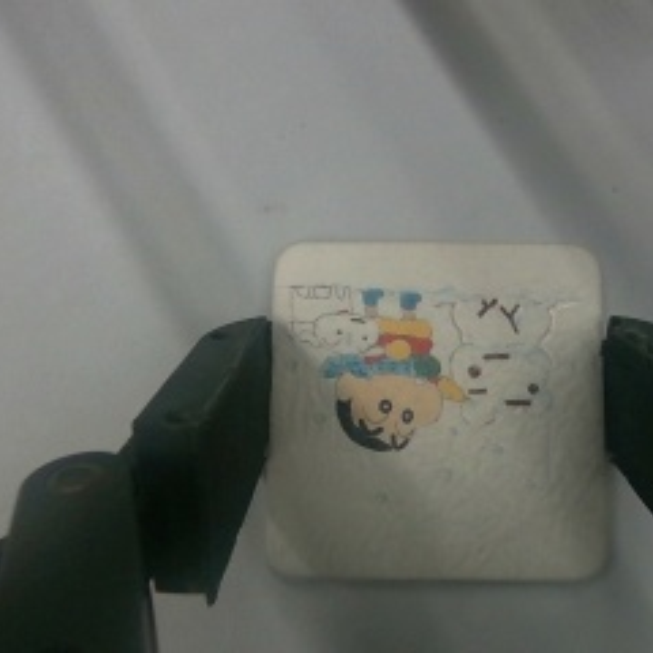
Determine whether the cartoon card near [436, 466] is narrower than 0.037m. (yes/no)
no
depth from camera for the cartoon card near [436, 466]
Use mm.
That's 87mm.
